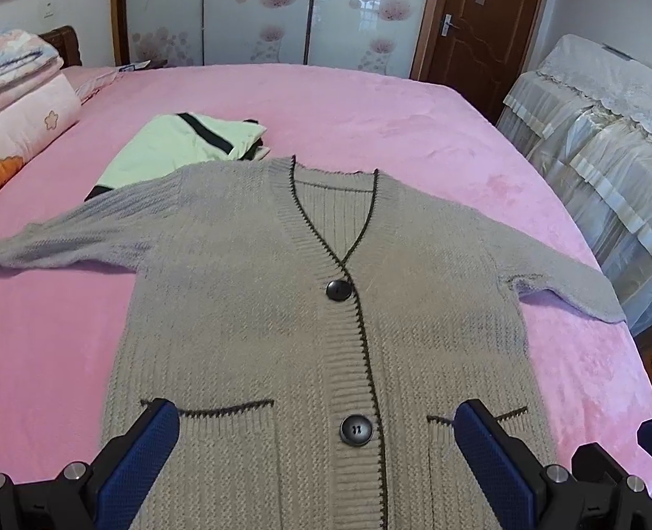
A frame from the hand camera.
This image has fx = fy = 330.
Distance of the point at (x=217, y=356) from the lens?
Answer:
31.4 centimetres
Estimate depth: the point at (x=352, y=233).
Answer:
48.2 centimetres
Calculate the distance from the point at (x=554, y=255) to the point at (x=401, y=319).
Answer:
39.2 centimetres
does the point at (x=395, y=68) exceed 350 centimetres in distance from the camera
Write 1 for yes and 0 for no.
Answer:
0
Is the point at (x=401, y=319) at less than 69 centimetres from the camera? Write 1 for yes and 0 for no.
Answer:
1
